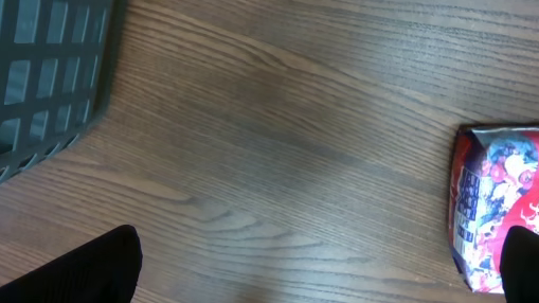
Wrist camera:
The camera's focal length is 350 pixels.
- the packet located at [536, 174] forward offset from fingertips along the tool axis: 14 cm
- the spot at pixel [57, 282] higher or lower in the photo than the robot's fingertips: lower
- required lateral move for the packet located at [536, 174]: right
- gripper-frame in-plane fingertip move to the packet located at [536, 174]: right: 16 cm, down: 7 cm
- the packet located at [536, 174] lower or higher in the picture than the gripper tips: higher
